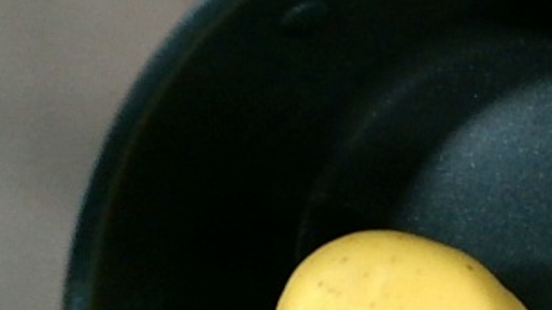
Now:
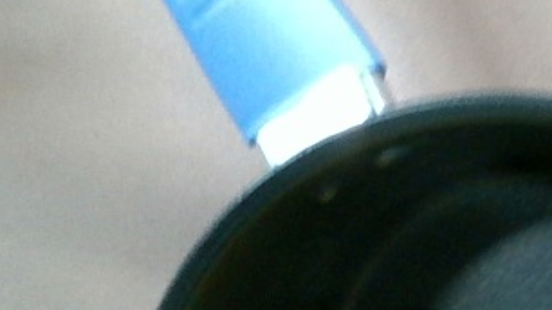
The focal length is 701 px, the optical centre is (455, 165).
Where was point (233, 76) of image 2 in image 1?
out of view
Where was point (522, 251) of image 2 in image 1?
[516, 118]
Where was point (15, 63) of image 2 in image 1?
out of view
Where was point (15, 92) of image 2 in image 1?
out of view
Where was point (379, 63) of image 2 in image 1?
out of view
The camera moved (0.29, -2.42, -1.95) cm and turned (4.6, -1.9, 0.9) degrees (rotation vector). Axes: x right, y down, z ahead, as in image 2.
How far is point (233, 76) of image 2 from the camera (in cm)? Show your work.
In image 1: out of view, so can't triangulate
Depth by eye ≈ 15.5 cm
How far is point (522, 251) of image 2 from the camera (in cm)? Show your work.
In image 1: (516, 118)
Lens distortion: small
Corrected for the turn = (516, 118) rotated by (-4.6, 1.9, -0.9) degrees = (539, 173)
Shift in y = 173 − 251 = -78 px
Pixels from centre = 173 − 165 = 8 px
Depth = (focal length × move down − pixels from centre × move ahead) ÷ shift = (701 × (-2.42) − 8 × (-1.95)) ÷ (-78) = (-1696.42 − (-15.6)) ÷ (-78) = -1680.82 ÷ (-78) = 21.5 cm
